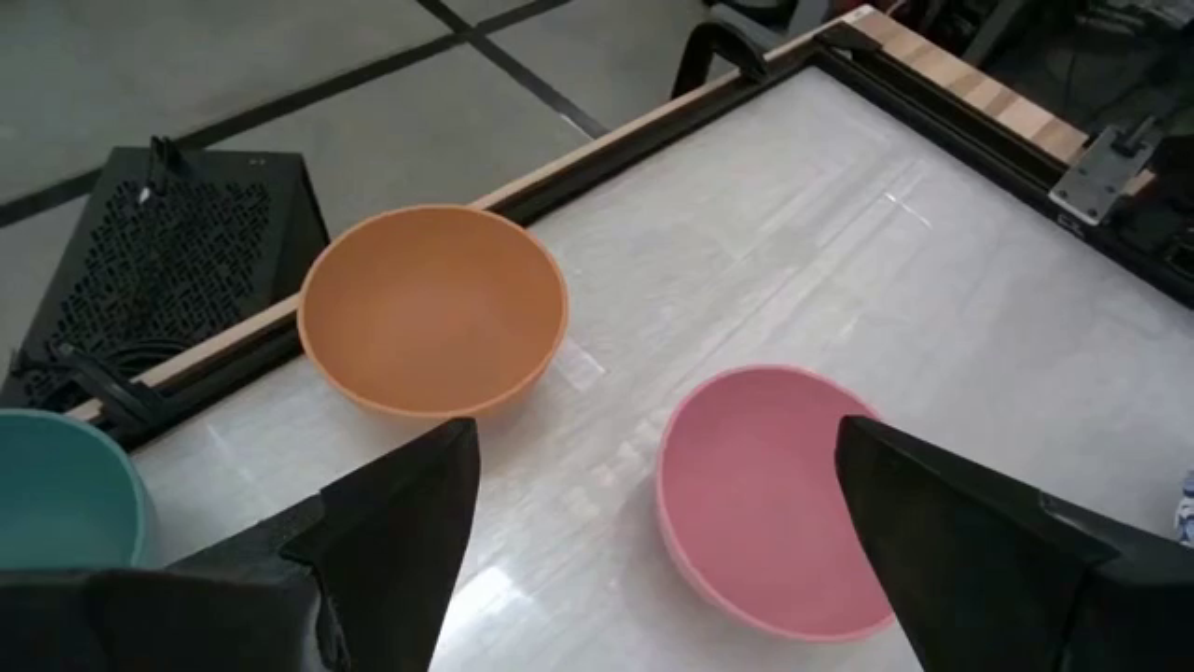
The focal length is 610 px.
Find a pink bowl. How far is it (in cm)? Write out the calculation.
Position in the image: (760, 540)
Opposite edges: (757, 366), (782, 635)
Apparent size = sqrt((782 - 757)^2 + (635 - 366)^2) = 270 px
True size ≈ 14.3 cm
Depth = focal length * true size / apparent size = 610 * 14.3 / 270 = 32.3 cm
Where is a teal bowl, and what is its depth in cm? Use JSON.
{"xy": [77, 510], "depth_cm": 30.7}
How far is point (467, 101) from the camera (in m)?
1.612
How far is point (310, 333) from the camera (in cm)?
31.6
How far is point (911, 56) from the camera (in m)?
0.718
